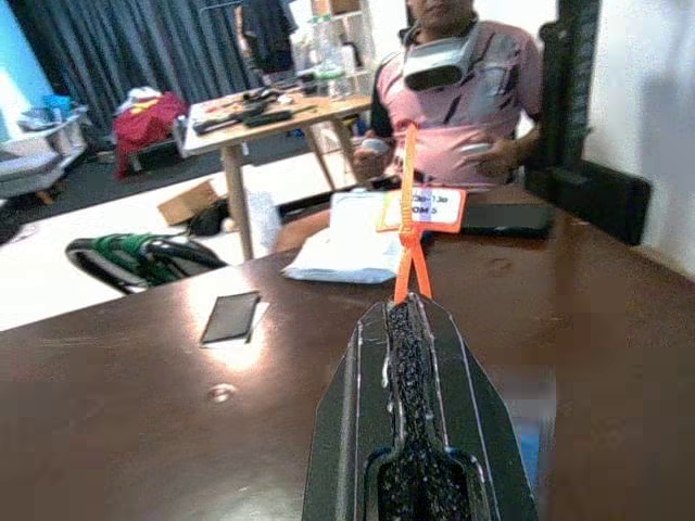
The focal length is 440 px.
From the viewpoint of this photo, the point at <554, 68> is 35.3 inches away.
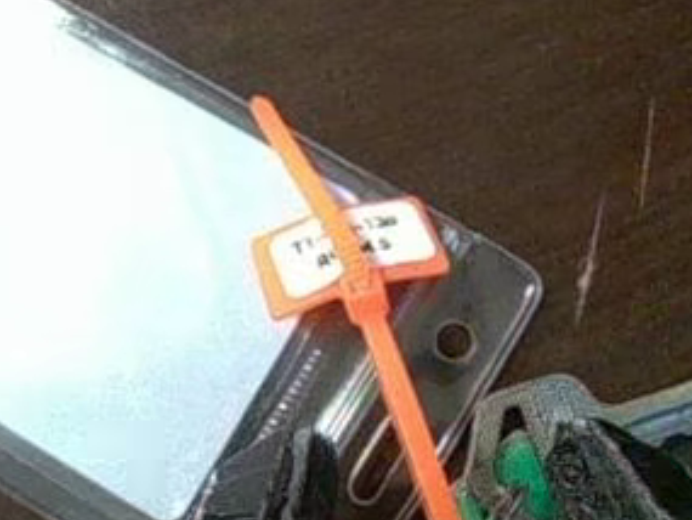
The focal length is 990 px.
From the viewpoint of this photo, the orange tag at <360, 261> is 4.7 inches away.
